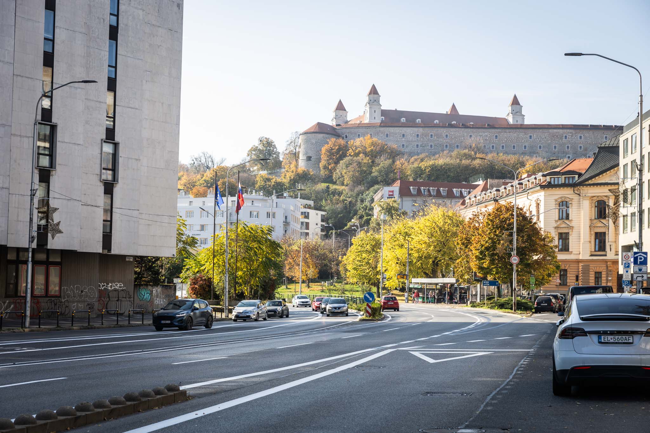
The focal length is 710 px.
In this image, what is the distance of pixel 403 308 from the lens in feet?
219

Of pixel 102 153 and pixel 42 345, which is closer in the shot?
pixel 42 345

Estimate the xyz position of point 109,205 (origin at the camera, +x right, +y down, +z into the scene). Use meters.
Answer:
(-13.18, -0.70, 43.19)

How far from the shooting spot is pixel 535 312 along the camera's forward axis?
2228 inches

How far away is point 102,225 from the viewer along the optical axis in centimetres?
4266

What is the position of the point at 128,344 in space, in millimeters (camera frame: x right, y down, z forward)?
(-6384, 4163, 22906)

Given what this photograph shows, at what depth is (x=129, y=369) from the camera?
14805 mm

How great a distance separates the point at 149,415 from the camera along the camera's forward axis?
901 cm

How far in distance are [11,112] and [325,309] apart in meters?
28.1

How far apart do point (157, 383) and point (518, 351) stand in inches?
457

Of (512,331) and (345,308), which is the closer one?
(512,331)

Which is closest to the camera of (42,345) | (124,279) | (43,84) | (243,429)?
(243,429)

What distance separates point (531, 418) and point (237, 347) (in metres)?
13.8

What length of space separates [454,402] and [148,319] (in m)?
33.7

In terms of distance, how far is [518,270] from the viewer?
204 ft

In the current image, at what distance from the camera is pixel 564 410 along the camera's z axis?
9703 mm

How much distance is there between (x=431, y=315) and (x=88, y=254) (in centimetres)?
2344

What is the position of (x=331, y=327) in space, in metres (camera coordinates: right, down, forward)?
(0.33, 5.58, 35.53)

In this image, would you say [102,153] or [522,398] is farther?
[102,153]

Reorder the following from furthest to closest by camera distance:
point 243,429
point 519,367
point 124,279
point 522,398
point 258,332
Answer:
point 124,279 → point 258,332 → point 519,367 → point 522,398 → point 243,429

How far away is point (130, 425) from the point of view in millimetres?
8297

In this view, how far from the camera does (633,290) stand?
31.0 m

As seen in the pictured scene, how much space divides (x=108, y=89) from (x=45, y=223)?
10.1m
